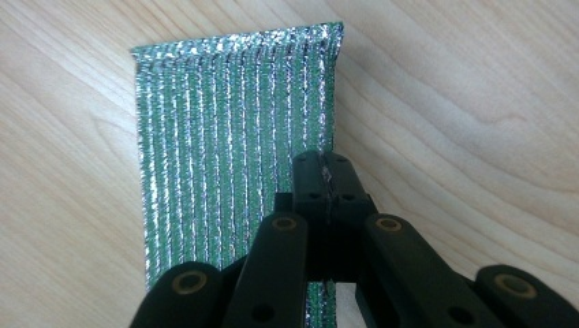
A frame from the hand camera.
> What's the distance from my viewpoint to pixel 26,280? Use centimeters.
15.3
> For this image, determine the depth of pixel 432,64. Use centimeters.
13.5
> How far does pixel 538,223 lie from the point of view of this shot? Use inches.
5.6
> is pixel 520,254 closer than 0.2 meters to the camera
yes
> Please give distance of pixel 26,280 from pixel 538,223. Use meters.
0.258
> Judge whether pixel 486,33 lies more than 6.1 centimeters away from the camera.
yes
